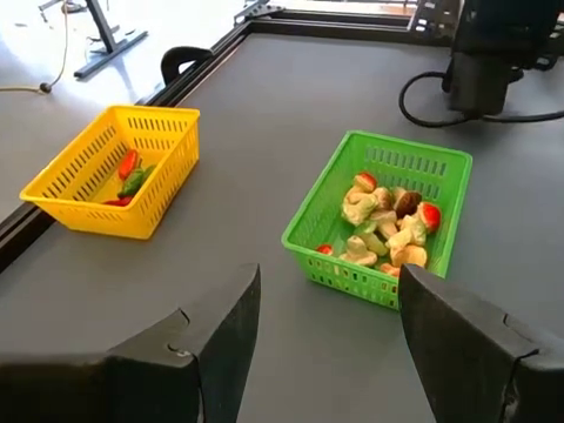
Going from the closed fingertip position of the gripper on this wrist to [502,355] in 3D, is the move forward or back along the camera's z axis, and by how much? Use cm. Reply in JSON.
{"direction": "back", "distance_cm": 5.1}

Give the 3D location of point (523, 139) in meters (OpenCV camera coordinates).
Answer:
(0.272, -0.081, 0.415)

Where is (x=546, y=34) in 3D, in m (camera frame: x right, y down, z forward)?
(0.248, -0.165, 0.343)

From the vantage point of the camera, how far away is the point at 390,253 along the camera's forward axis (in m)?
0.291

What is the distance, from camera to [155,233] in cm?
37.3

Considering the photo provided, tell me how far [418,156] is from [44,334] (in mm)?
348

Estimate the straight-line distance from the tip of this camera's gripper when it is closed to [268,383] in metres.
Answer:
0.183

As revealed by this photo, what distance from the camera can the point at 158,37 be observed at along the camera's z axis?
9.934ft

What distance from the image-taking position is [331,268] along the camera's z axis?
0.272 m

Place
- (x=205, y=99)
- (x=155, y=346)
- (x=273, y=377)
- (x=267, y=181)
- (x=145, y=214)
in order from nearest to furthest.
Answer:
(x=155, y=346)
(x=273, y=377)
(x=145, y=214)
(x=267, y=181)
(x=205, y=99)

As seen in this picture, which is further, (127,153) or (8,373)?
(127,153)

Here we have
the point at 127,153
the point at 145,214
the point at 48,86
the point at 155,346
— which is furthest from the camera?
the point at 48,86

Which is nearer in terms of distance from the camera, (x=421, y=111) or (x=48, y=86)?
(x=421, y=111)

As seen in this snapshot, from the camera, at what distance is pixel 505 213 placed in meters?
0.344

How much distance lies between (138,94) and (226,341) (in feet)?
8.488

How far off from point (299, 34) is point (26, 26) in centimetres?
388.1

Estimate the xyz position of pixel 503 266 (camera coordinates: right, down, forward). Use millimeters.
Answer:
(183, 45, 305)

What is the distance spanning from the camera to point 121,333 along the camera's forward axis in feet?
0.987

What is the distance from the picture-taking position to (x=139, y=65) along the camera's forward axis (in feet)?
8.818

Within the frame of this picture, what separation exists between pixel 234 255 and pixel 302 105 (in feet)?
0.837

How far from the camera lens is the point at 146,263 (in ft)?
1.138

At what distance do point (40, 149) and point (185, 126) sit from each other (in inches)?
79.61

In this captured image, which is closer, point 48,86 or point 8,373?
point 8,373

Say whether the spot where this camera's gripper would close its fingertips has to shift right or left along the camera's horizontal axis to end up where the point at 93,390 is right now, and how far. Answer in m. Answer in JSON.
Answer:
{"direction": "left", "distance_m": 0.032}

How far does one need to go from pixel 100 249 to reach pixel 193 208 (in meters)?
0.094

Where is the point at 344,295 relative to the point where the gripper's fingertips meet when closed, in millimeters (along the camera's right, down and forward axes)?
(36, 47, 194)

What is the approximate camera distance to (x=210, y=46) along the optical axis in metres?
0.626
